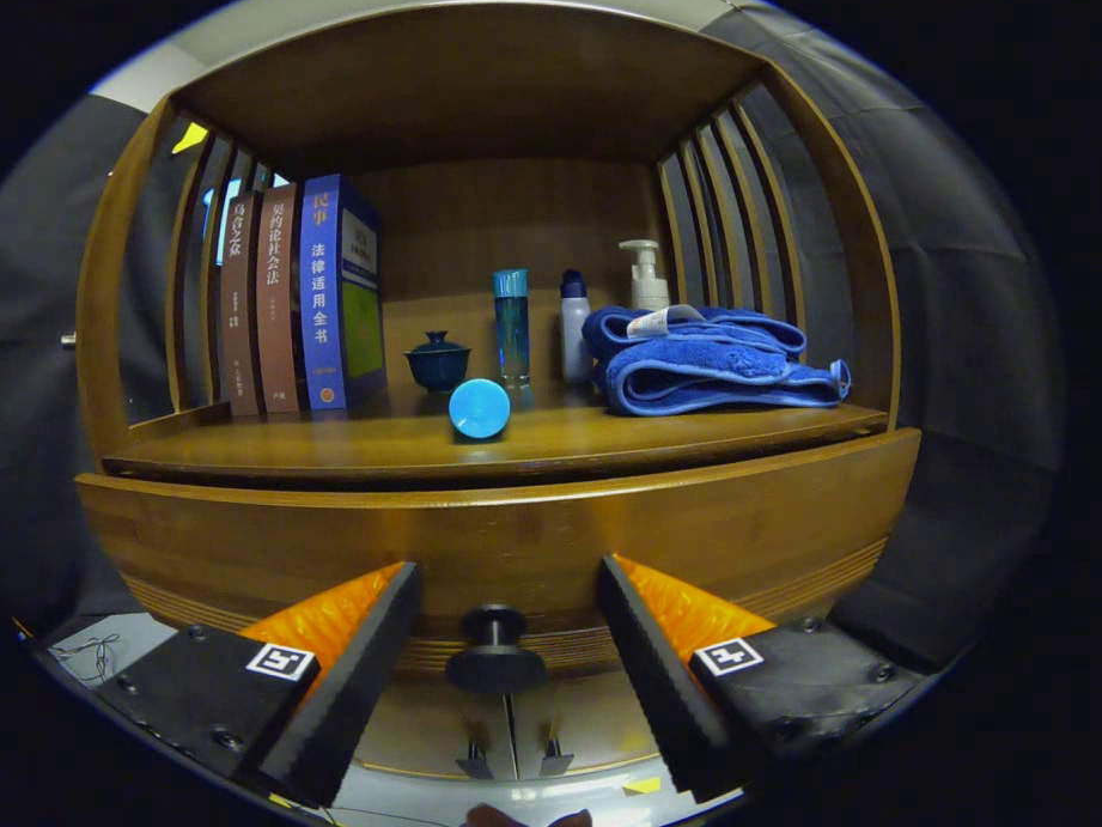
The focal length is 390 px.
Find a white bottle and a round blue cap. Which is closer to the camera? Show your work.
White bottle: at (647, 286), depth ≈ 40.0 cm
Round blue cap: at (478, 403), depth ≈ 20.1 cm
Comparison: 20.1 < 40.0
Closer to the camera: round blue cap
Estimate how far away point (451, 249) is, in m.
0.468
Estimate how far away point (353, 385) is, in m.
0.364
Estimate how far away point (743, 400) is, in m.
0.217
